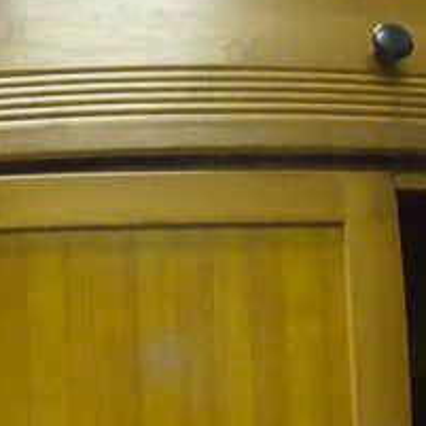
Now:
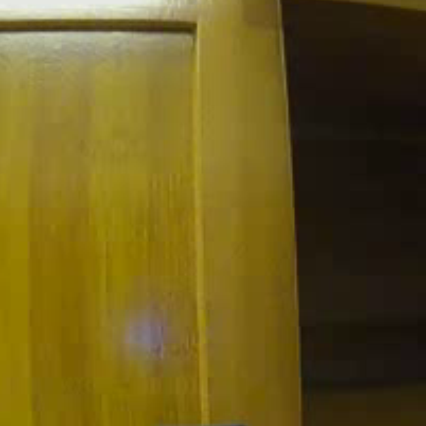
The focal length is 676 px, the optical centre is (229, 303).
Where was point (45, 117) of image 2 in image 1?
[257, 290]
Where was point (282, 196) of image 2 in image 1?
[402, 334]
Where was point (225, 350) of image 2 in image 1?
out of view
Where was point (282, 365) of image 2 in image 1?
out of view
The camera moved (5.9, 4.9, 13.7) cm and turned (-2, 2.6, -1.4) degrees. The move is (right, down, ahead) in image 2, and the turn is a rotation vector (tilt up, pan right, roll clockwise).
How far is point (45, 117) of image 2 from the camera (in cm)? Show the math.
Match in image 1: (257, 290)
Lens distortion: too large to triangulate
Estimated depth ≈ 20.5 cm
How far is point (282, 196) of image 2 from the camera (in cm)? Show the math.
Match in image 1: (402, 334)
Lens distortion: too large to triangulate
Estimated depth ≈ 22.0 cm
